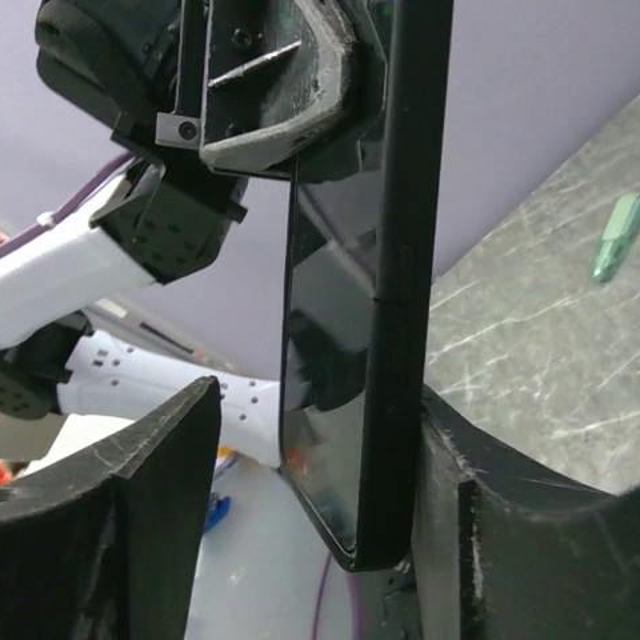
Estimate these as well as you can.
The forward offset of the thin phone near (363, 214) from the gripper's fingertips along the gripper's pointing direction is 10 millimeters.
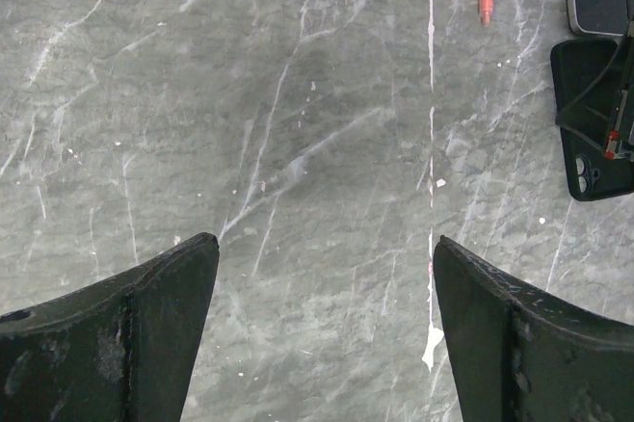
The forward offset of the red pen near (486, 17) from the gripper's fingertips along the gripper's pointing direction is 261 millimeters.
